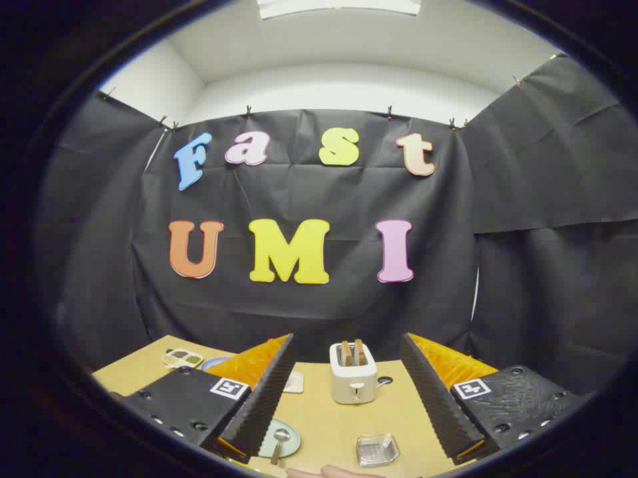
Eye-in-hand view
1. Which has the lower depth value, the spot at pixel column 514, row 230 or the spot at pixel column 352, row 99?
the spot at pixel column 514, row 230
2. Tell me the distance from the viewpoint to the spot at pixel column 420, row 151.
about 90.9 cm
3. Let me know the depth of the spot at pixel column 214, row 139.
about 97.0 cm
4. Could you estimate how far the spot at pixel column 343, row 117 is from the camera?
about 96.2 cm
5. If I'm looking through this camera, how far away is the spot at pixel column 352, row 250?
about 88.8 cm
